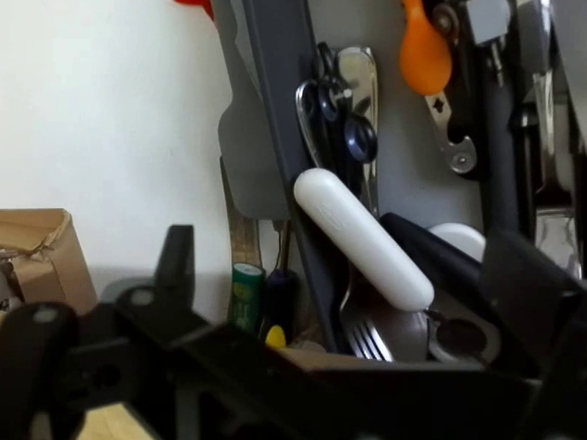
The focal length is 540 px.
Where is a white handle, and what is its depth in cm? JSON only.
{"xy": [347, 223], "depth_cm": 30.9}
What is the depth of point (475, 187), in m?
0.312
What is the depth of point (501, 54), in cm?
25.4
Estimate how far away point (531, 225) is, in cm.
29.1
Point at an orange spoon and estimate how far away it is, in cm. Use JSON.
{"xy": [426, 54], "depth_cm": 26.8}
